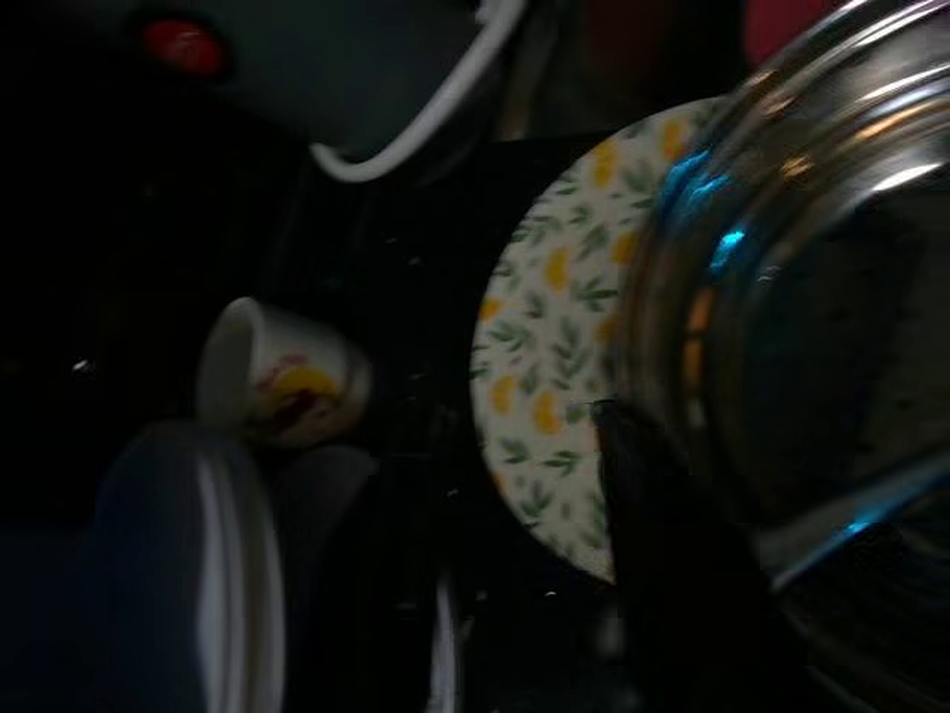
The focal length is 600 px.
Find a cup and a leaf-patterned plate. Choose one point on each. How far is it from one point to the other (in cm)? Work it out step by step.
Cup: pixel (282, 379), depth ≈ 32.5 cm
Leaf-patterned plate: pixel (549, 318), depth ≈ 28.1 cm
Offset in the image plane ≈ 14.3 cm
Depth offset = 32.5 - 28.1 = 4.4 cm
Distance = √(offset in the image plane² + depth offset²) = √(14.3² + 4.4²) = 15.0 cm
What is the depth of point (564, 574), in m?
0.256
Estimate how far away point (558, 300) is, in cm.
28.0
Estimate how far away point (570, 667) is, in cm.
24.1
